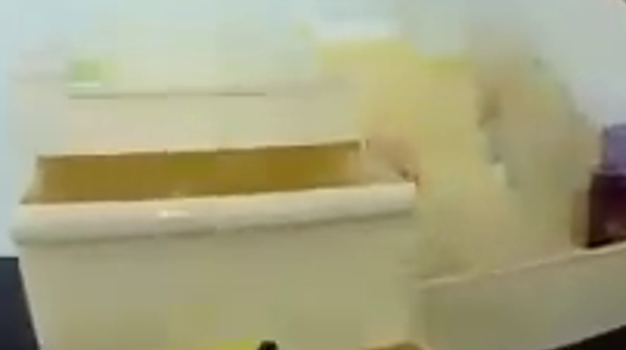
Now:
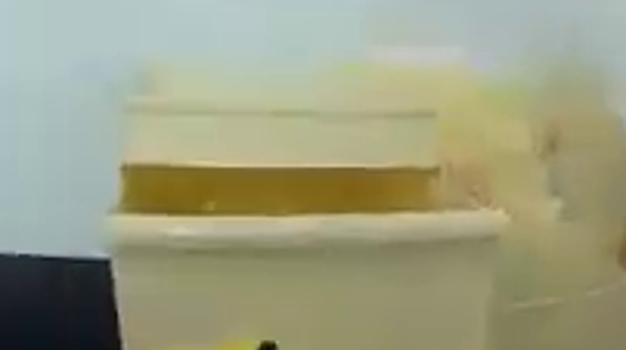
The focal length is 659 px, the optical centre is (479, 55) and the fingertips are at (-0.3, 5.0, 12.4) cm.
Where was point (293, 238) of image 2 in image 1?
[203, 222]
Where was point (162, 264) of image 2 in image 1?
[72, 255]
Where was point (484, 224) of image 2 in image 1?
[396, 199]
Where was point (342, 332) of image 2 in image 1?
[258, 318]
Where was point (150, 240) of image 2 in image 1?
[59, 230]
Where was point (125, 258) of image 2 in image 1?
[34, 251]
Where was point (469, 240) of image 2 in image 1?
[382, 216]
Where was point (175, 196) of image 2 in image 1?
[84, 184]
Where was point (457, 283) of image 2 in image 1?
[375, 261]
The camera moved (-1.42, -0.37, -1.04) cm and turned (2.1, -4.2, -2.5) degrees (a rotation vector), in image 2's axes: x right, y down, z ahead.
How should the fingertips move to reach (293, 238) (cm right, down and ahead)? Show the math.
Match in image 1: (203, 222)
Lens distortion: too large to triangulate
Estimated depth ≈ 18.2 cm
Right of the camera ≈ -5.4 cm
Down from the camera ≈ 5.3 cm
From the fingertips = (right, down, depth) − fingertips = (-5.4, 5.3, 18.2) − (-0.3, 5.0, 12.4) = (-5.1, 0.3, 5.8) cm
If I closed now, would that point be between the fingertips? no
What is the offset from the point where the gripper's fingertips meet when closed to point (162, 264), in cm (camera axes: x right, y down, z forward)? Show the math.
Match in image 1: (72, 255)
Lens distortion: too large to triangulate
Estimated depth ≈ 16.6 cm
Right of the camera ≈ -9.1 cm
Down from the camera ≈ 6.0 cm
From the fingertips = (right, down, depth) − fingertips = (-9.1, 6.0, 16.6) − (-0.3, 5.0, 12.4) = (-8.8, 1.0, 4.2) cm
If I closed now, would that point be between the fingertips? no
